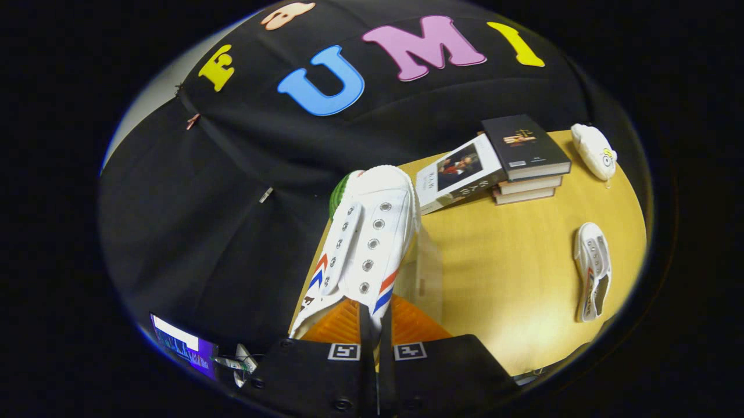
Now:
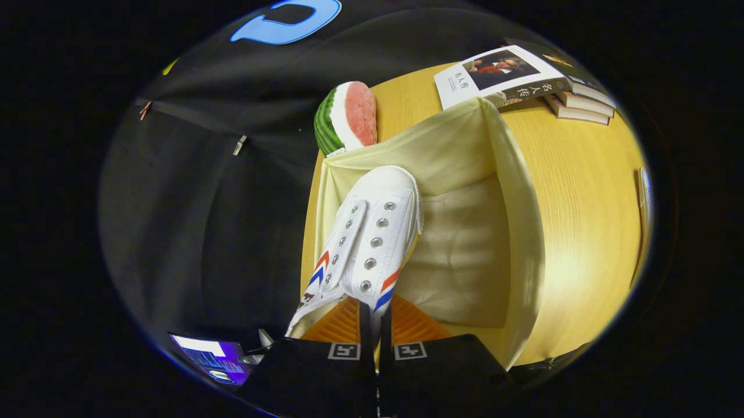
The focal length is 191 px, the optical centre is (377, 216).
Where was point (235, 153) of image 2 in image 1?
[261, 201]
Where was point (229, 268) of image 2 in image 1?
[232, 292]
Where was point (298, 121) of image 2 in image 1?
[316, 189]
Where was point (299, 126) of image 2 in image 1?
[315, 193]
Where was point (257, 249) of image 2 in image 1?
[260, 284]
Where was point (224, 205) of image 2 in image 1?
[242, 241]
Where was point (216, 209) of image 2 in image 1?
[234, 242]
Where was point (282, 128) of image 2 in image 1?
[303, 191]
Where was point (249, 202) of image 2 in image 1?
[262, 245]
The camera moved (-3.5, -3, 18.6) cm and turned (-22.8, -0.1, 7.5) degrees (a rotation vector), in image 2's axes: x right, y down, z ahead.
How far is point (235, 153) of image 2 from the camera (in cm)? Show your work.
In image 1: (261, 201)
Lens distortion: too large to triangulate
Depth ≈ 63.9 cm
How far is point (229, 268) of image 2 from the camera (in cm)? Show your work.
In image 1: (232, 292)
Lens distortion: too large to triangulate
Depth ≈ 61.4 cm
